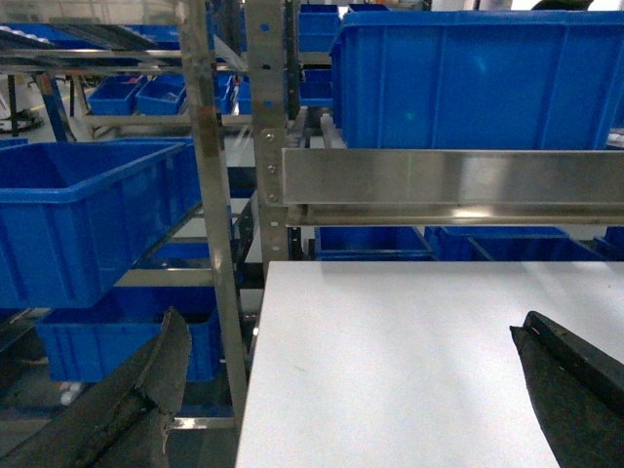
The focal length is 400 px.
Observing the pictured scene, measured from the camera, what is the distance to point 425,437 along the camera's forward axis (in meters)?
0.349

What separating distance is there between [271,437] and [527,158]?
0.430 metres

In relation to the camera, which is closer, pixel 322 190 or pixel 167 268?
pixel 322 190

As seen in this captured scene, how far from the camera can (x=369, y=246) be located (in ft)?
5.386

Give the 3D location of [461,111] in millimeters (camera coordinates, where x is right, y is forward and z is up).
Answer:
(169, 480, 159)

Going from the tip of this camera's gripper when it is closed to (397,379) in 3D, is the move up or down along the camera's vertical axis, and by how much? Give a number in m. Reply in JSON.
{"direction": "down", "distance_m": 0.121}

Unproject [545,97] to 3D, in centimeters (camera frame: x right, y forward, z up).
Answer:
(26.8, 47.4, 17.3)

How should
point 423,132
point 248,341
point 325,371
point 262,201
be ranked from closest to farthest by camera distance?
point 325,371
point 423,132
point 262,201
point 248,341

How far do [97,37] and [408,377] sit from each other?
715mm

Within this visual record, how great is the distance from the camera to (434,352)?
441mm

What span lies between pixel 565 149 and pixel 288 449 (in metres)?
0.482

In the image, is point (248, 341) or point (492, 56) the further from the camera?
point (248, 341)

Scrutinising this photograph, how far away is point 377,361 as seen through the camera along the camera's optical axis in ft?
1.408

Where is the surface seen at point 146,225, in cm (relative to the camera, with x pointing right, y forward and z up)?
(-32.6, 72.6, 2.9)

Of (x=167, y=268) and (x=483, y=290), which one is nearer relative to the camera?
(x=483, y=290)

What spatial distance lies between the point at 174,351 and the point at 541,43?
521 millimetres

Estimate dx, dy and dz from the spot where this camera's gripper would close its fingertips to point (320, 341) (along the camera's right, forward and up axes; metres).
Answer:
(-0.012, 0.354, -0.093)

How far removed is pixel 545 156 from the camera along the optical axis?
484 mm

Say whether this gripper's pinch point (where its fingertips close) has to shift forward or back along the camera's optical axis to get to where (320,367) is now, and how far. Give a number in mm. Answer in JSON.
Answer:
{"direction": "forward", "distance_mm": 320}

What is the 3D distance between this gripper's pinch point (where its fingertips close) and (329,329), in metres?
0.381

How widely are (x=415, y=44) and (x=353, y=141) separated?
5.14 inches

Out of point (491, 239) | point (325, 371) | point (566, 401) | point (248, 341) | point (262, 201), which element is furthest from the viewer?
point (491, 239)

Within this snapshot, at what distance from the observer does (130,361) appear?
8.0cm

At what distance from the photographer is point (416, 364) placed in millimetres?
426

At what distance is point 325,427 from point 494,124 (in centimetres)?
40.1

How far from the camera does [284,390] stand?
39.2 centimetres

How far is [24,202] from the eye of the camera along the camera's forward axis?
1.538 feet
